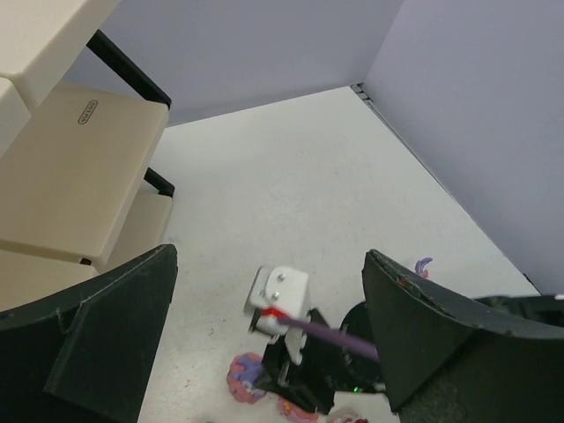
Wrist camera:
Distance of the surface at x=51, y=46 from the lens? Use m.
0.182 meters.
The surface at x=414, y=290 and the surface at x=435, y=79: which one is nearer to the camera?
The surface at x=414, y=290.
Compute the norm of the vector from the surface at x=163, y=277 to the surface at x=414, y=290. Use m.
0.091 meters.
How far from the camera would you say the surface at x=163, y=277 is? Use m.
0.134 meters.
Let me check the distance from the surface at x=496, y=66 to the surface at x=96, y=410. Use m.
0.852 meters.
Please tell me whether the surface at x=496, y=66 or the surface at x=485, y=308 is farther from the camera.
The surface at x=496, y=66.
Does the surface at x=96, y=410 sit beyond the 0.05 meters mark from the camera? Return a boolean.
True
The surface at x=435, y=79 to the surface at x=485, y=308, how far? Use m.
0.870 meters.
